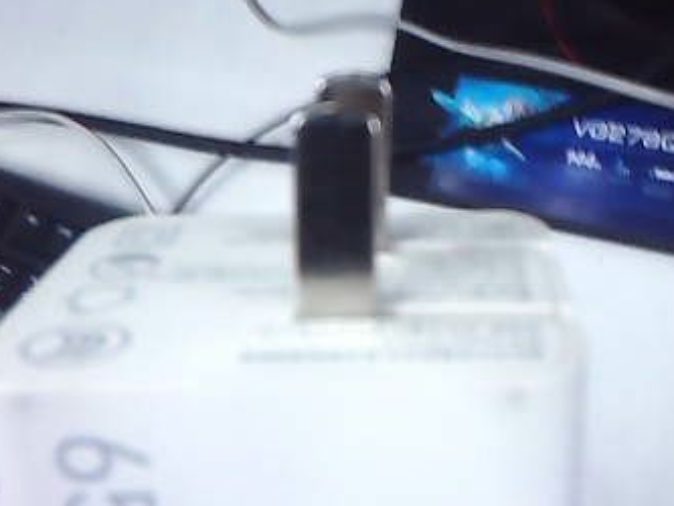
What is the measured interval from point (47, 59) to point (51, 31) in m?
0.02

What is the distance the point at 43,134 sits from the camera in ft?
1.66

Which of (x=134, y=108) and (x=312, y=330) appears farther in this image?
(x=134, y=108)

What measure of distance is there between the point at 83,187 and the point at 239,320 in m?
0.43

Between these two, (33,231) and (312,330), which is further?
(33,231)

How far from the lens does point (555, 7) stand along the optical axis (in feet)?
1.41

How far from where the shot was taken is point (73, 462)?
0.07 metres

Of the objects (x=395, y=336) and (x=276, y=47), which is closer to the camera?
(x=395, y=336)

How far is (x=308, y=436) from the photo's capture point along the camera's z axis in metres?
0.07

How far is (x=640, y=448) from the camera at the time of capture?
370 mm

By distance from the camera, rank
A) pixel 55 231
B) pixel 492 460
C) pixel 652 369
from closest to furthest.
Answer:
1. pixel 492 460
2. pixel 652 369
3. pixel 55 231

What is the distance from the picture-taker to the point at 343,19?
0.48 m

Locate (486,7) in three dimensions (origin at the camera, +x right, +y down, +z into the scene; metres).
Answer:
(0.073, -0.121, 0.442)

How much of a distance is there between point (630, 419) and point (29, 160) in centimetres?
33.1

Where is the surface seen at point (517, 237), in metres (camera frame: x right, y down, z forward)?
(0.017, -0.001, 0.085)

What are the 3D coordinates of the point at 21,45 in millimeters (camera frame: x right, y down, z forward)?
(-178, -118, 533)

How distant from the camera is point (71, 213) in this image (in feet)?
1.52

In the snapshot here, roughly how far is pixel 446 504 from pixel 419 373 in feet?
0.04

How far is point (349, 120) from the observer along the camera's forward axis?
72mm

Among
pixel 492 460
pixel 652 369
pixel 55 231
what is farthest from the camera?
pixel 55 231

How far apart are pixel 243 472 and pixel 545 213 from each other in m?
0.35

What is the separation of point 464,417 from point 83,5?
51.0 cm

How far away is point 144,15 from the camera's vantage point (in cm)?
51.5
